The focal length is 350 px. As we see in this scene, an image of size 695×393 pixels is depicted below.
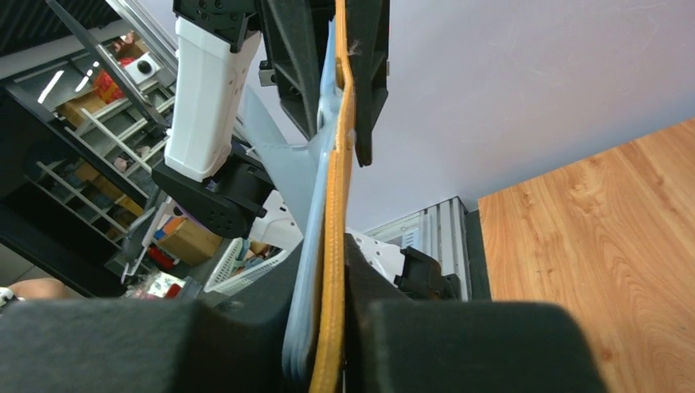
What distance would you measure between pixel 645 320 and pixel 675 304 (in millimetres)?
34

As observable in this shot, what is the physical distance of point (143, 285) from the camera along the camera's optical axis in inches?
137.99

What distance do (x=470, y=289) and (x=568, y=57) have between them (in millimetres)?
397

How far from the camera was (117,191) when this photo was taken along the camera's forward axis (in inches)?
158.89

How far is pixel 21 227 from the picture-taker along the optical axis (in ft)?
11.02

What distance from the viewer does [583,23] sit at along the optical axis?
1.698 ft

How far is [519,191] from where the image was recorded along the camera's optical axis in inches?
25.56

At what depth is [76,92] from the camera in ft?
12.62

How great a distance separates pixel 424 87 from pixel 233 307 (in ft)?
2.01

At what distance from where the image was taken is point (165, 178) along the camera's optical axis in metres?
0.40

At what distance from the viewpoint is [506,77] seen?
58.4 centimetres

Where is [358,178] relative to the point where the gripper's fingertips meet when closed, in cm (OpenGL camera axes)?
(3.7, 5.4, -62.5)

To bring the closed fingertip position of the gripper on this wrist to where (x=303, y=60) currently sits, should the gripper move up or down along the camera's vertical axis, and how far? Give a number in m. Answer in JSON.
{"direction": "up", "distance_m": 0.080}

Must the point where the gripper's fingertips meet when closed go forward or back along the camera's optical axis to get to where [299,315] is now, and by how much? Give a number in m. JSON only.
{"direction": "back", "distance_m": 0.075}

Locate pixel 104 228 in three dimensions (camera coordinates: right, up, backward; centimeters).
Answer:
(-273.1, -39.2, -397.8)

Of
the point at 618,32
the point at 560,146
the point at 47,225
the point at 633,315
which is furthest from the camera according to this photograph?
the point at 47,225

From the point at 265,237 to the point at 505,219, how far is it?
0.42 m

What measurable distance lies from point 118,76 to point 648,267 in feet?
2.66

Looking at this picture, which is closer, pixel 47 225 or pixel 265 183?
pixel 265 183

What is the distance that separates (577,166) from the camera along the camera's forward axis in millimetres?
606

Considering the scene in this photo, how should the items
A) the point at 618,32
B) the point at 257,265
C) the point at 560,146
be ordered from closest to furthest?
the point at 618,32, the point at 560,146, the point at 257,265

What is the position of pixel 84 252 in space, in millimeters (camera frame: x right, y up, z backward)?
(-2788, -623, -3738)

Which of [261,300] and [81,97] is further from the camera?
[81,97]

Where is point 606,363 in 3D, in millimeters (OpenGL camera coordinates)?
(284, -183, -378)

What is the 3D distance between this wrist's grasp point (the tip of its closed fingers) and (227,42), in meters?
0.22

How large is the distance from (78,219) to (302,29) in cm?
471.3

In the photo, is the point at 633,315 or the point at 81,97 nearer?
the point at 633,315
